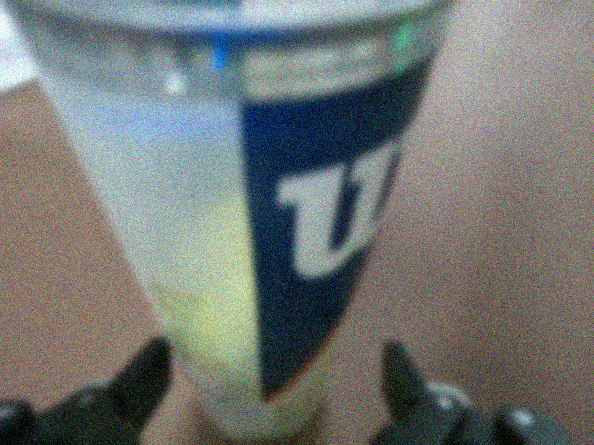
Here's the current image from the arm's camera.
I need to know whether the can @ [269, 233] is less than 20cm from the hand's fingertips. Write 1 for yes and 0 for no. 1
